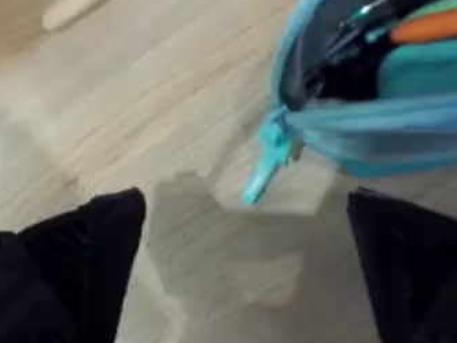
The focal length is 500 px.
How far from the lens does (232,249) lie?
254 mm

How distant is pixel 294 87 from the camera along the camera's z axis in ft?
0.644

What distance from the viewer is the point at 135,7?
272mm

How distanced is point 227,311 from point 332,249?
0.063m

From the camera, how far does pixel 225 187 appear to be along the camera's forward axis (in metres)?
0.256

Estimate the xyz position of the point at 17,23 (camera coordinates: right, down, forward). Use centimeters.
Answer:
(-12.4, -8.7, 29.7)

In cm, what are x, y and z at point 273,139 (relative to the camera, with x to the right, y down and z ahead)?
(1.9, -1.4, 21.0)

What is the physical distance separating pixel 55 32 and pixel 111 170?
0.285 ft

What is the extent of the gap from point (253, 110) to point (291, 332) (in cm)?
11.1

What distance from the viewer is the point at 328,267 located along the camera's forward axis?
239 mm

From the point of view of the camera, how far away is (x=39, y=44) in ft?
0.959

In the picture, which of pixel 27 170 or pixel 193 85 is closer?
pixel 193 85

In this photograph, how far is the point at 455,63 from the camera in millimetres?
188

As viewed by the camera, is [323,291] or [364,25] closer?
[364,25]

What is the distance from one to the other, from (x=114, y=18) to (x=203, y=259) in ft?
0.459

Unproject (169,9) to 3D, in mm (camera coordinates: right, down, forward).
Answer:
(-31, -86, 266)

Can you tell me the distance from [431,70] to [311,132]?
0.052 m

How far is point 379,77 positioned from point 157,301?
0.161m

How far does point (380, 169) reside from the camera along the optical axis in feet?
0.738

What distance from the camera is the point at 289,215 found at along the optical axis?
245mm

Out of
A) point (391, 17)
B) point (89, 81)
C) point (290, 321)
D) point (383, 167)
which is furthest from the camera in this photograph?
point (89, 81)

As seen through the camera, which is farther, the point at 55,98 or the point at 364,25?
the point at 55,98

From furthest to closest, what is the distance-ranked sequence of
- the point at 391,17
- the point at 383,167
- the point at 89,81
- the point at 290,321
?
1. the point at 89,81
2. the point at 290,321
3. the point at 383,167
4. the point at 391,17
